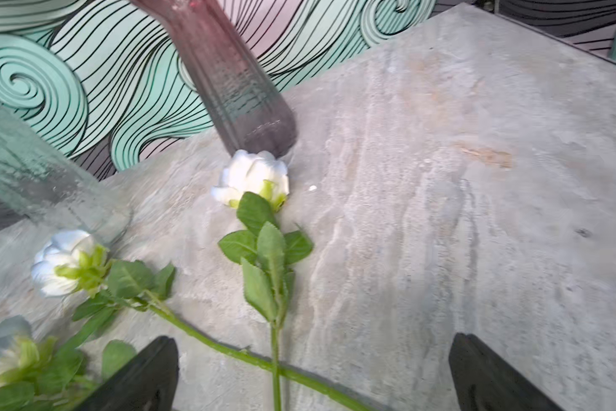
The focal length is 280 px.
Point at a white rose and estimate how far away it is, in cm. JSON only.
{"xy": [254, 173], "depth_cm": 28.9}
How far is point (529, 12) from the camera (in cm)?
41.7
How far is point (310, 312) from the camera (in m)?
0.230
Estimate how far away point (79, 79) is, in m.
0.483
